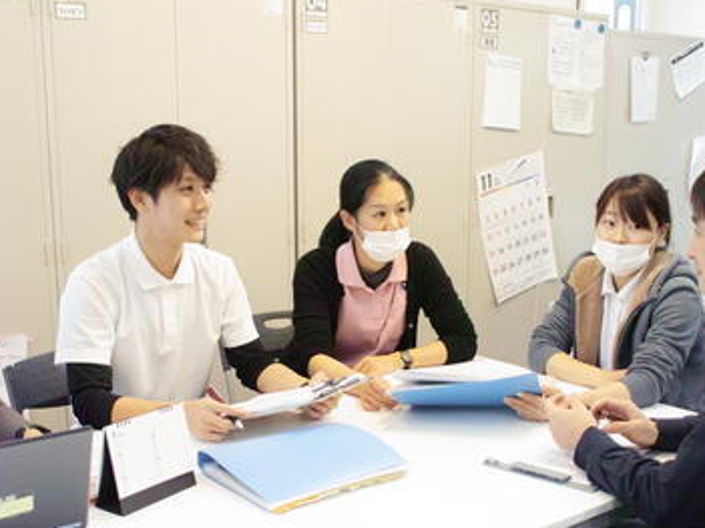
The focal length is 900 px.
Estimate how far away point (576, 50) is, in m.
4.053
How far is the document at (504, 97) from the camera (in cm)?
389.3
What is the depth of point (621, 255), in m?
2.130
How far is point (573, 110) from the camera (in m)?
4.108
